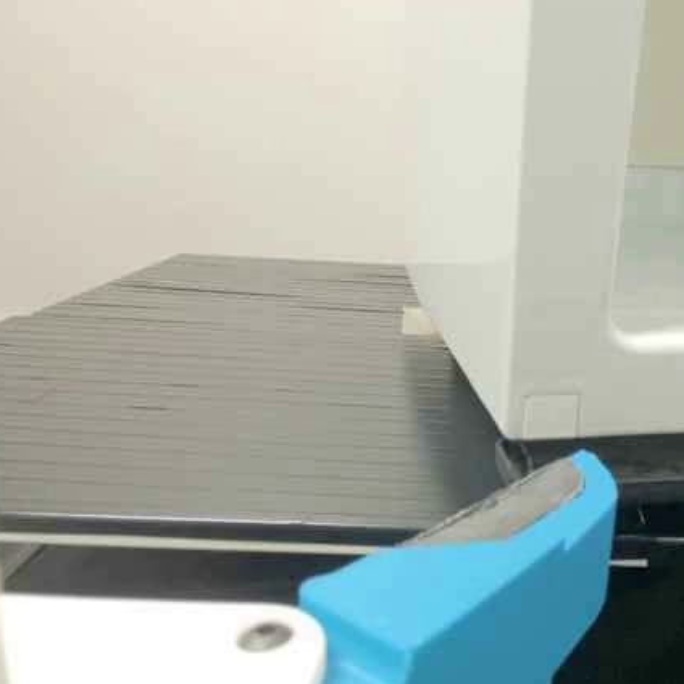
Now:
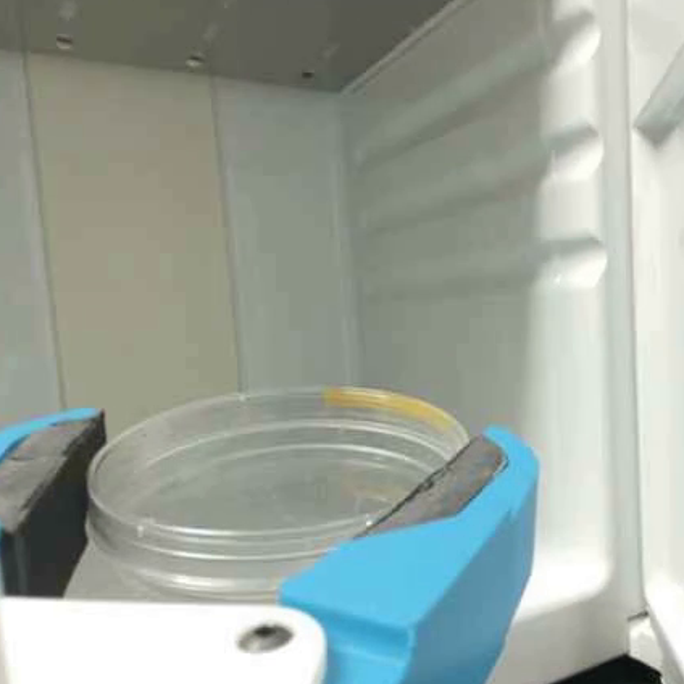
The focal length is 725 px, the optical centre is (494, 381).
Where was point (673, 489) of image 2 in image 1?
out of view
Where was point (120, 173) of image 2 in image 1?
out of view
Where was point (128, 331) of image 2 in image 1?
[657, 45]
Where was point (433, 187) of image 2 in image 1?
out of view
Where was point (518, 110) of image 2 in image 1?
out of view
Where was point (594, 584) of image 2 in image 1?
out of view
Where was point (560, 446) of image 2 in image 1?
out of view
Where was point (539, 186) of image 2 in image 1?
out of view
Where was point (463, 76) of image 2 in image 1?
out of view
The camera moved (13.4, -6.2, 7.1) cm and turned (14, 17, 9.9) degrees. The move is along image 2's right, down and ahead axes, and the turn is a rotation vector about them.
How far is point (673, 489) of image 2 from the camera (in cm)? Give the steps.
Same point in image 1: out of view, so can't triangulate
Depth by eye ≈ 27.6 cm
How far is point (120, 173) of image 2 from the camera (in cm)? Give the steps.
Same point in image 1: out of view, so can't triangulate
Depth by eye ≈ 38.7 cm
